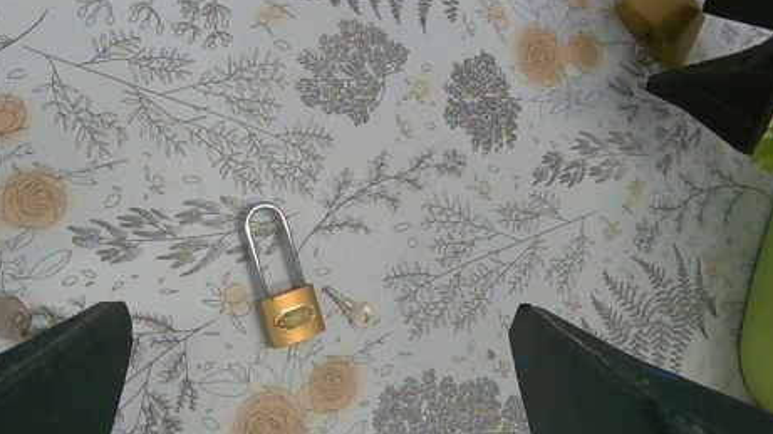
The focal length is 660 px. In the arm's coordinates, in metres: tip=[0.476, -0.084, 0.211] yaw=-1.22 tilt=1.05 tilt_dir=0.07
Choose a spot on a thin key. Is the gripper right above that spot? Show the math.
Thin key: at (7, 317)
Going straight down, the gripper lands at: (156, 316)
Gap right in the image ≈ -0.066 m
Gap up in the image ≈ -0.002 m
Image right, in the arm's axes = (cos(yaw), sin(yaw)) = (cos(-1.22), sin(-1.22)) = (0.344, -0.939)
Image up, in the arm's axes = (-sin(yaw), cos(yaw)) = (0.939, 0.344)
Move = gap right * image right + gap up * image up = -0.066 * (0.344, -0.939) + (-0.002) * (0.939, 0.344) = (-0.025, 0.061) m
New position = tip + move = (0.476, -0.084) + (-0.025, 0.061) = (0.451, -0.023) m
Length of the move = sqrt((-0.025)^2 + 0.061^2) = 0.066 m
Lined up (within 0.02 m)? 0.066 >= 0.02, so no
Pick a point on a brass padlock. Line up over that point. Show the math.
Brass padlock: at (659, 9)
Going straight down, the gripper lands at: (156, 316)
Gap right in the image ≈ 0.329 m
Gap up in the image ≈ 0.211 m
Image right, in the arm's axes = (cos(yaw), sin(yaw)) = (cos(-1.22), sin(-1.22)) = (0.344, -0.939)
Image up, in the arm's axes = (-sin(yaw), cos(yaw)) = (0.939, 0.344)
Move = gap right * image right + gap up * image up = 0.329 * (0.344, -0.939) + 0.211 * (0.939, 0.344) = (0.311, -0.236) m
New position = tip + move = (0.476, -0.084) + (0.311, -0.236) = (0.787, -0.320) m
Length of the move = sqrt(0.311^2 + (-0.236)^2) = 0.390 m
Lined up already (within 0.02 m)? 0.390 >= 0.02, so no
